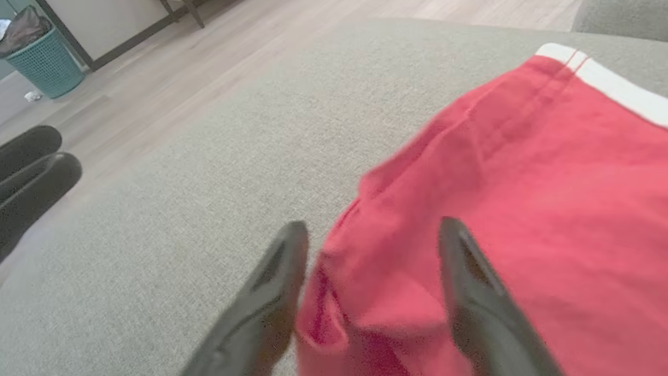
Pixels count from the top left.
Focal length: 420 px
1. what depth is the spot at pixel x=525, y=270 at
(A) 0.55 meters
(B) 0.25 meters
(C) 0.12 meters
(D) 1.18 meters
(C)
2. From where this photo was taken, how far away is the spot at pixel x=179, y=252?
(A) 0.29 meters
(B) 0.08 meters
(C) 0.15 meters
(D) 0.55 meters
(A)
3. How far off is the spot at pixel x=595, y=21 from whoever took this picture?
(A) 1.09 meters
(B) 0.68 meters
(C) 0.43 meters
(C)
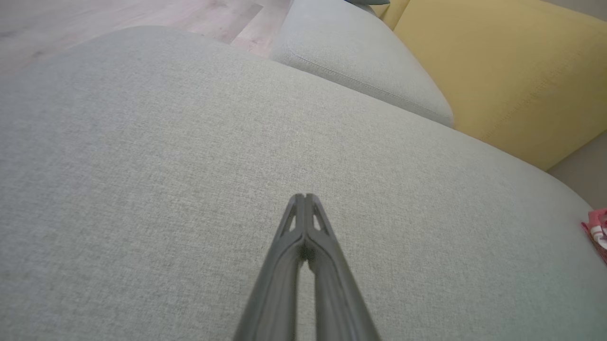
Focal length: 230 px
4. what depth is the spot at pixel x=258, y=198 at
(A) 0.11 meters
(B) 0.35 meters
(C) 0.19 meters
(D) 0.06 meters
(C)
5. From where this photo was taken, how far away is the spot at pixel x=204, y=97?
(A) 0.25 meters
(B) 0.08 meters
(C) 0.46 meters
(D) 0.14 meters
(A)
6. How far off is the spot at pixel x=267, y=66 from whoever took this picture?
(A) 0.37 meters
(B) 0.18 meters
(A)
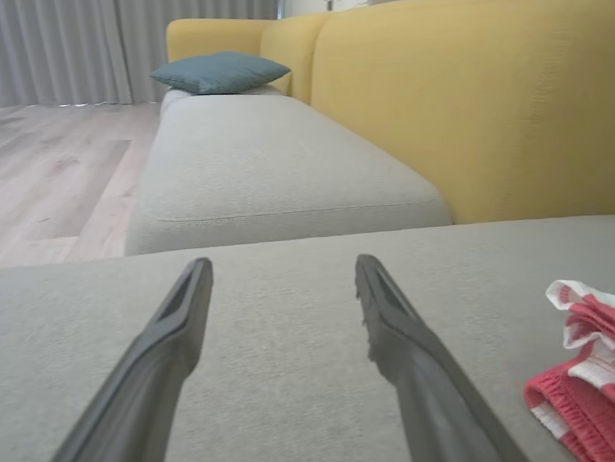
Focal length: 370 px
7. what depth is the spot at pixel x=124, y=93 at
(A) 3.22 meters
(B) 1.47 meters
(A)
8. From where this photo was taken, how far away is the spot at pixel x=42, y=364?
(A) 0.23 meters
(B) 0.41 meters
(A)
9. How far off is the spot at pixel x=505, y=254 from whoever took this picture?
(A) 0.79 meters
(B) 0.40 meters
(B)
